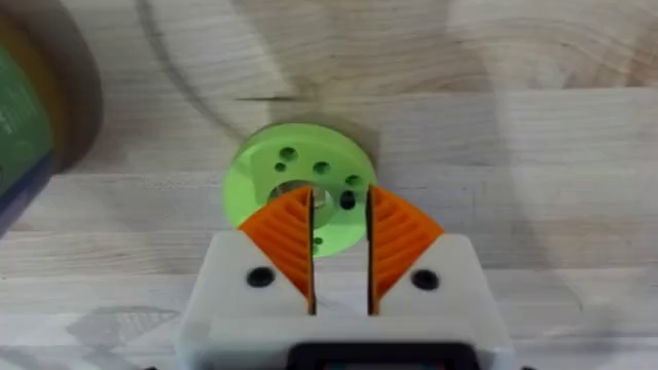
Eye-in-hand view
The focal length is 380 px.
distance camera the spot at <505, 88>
approximately 7.6 in
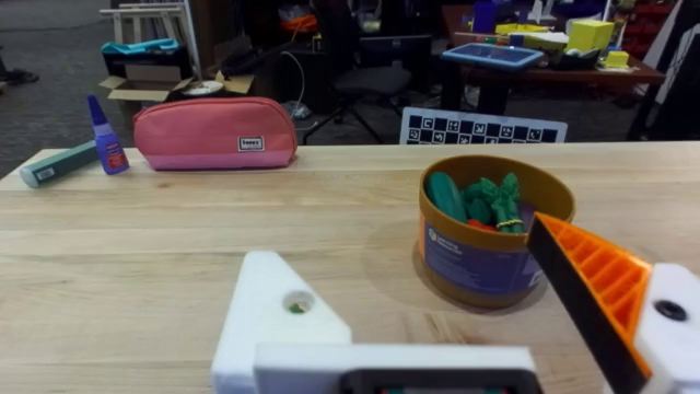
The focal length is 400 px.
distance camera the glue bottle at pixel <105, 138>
approximately 23.0 in
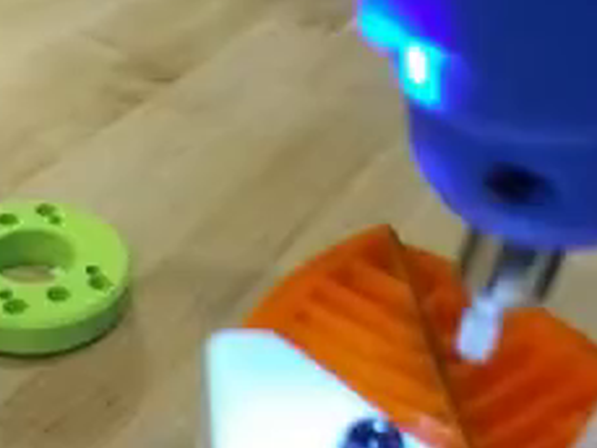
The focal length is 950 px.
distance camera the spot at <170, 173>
approximately 20.0 in
